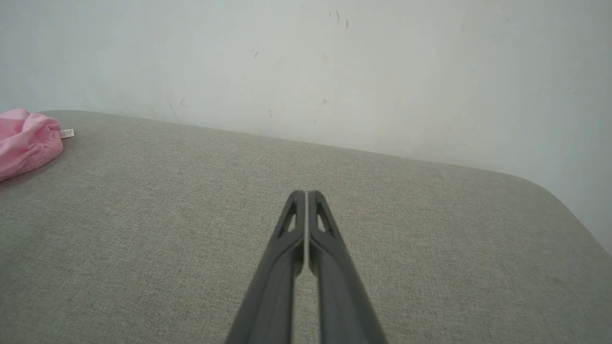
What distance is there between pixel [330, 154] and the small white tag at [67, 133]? ~45.1 centimetres
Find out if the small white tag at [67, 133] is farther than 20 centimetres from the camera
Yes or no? Yes
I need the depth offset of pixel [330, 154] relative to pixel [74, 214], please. ~15.9 centimetres
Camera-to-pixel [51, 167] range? ~35.0 centimetres
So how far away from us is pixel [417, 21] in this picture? ~44.1 centimetres
